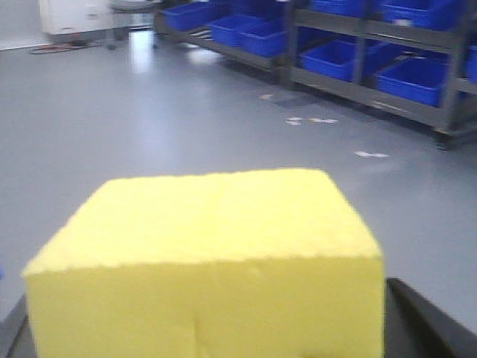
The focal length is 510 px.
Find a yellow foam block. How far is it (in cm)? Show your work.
Position in the image: (206, 297)
Edge pixels: (27, 304), (384, 304)
Apparent span = 384 − 27 = 357 px
Actual span ≈ 5.3 cm
Depth = focal length × actual span / apparent span = 510 × 5.3 / 357 = 7.6 cm
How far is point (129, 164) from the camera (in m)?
2.494
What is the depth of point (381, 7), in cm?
287.0
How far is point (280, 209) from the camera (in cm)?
8.6
